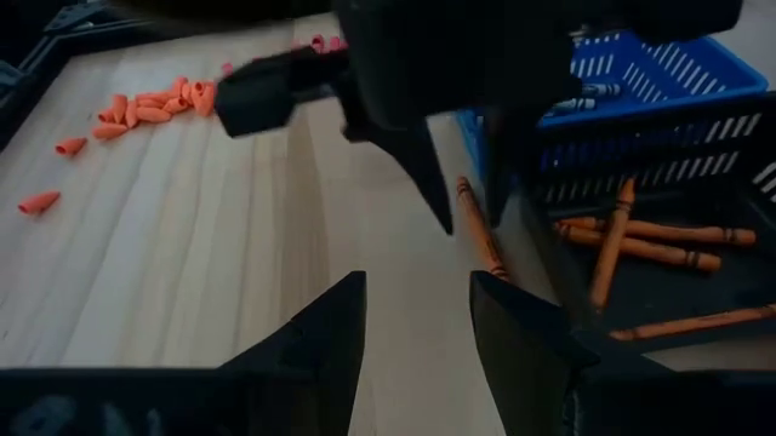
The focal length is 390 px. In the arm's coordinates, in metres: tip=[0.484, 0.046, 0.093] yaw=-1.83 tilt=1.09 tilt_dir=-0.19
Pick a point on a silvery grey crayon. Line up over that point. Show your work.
Silvery grey crayon: at (594, 90)
Spot straight below the gripper: (442, 395)
Gap right in the image ≈ 0.123 m
Gap up in the image ≈ 0.189 m
Image right, in the arm's axes = (cos(yaw), sin(yaw)) = (cos(-1.83), sin(-1.83)) = (-0.256, -0.967)
Image up, in the arm's axes = (-sin(yaw), cos(yaw)) = (0.967, -0.256)
Move = gap right * image right + gap up * image up = 0.123 * (-0.256, -0.967) + 0.189 * (0.967, -0.256) = (0.151, -0.167) m
Goal = tip + move = (0.484, 0.046) + (0.151, -0.167) = (0.635, -0.121) m
Length of the move = sqrt(0.151^2 + (-0.167)^2) = 0.225 m
Already lined up (within 0.02 m)? 0.225 >= 0.02, so no
